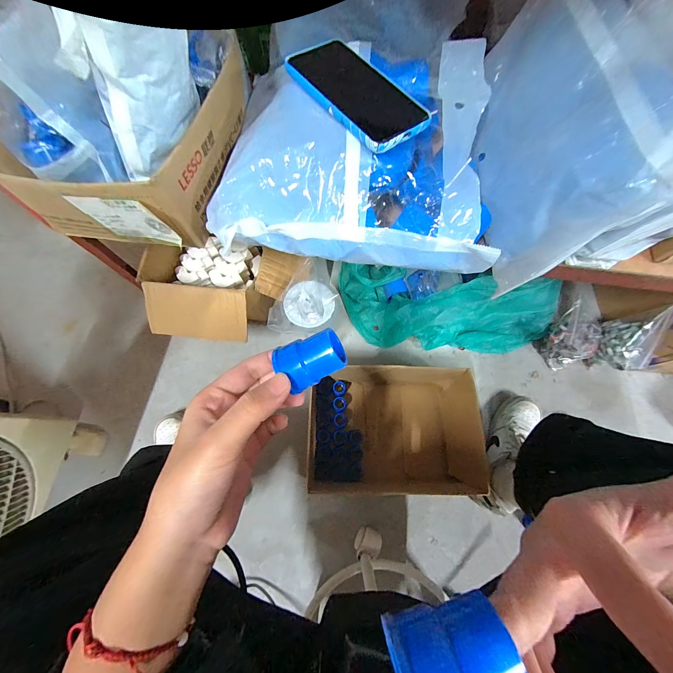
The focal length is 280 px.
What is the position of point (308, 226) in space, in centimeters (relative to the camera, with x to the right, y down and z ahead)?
(-3.0, -11.8, 30.5)

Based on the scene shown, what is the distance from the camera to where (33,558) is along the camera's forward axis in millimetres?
230

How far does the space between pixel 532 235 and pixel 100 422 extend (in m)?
0.851

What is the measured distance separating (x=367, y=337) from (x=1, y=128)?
59.4cm

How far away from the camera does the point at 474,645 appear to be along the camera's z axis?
0.287 ft

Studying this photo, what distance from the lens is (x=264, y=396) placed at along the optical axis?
15.0cm

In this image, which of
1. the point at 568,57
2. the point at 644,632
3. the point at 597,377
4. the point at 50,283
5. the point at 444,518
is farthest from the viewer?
the point at 50,283

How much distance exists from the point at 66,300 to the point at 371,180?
826 millimetres

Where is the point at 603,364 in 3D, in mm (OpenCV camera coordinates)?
(614, 65, 651)

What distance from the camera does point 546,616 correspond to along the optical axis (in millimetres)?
101

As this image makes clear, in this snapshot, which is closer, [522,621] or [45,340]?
[522,621]

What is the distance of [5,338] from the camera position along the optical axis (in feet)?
2.219

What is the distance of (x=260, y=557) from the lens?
1.740 feet

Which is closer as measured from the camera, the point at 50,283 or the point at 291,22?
the point at 291,22

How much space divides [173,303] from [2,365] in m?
0.475

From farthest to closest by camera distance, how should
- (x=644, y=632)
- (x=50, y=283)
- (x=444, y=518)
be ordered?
(x=50, y=283)
(x=444, y=518)
(x=644, y=632)

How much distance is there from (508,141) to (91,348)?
2.963 feet

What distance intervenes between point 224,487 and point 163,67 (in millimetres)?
308

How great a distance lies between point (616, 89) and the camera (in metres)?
0.229

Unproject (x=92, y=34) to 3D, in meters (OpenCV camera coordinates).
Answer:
(-0.168, -0.208, 0.195)

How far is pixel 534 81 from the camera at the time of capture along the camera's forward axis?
294 mm

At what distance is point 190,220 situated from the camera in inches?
12.51

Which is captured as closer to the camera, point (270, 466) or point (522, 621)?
point (522, 621)
